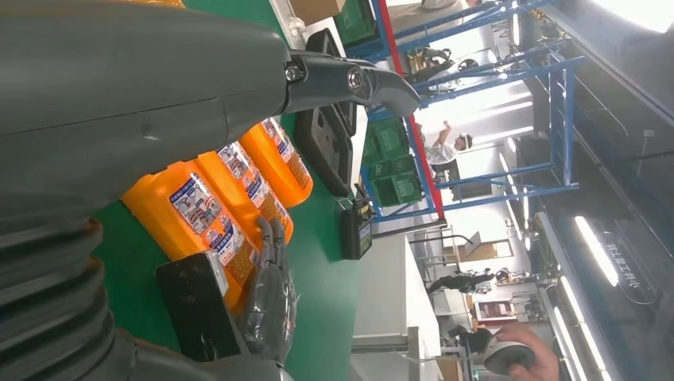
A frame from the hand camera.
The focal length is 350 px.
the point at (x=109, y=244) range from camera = 306mm
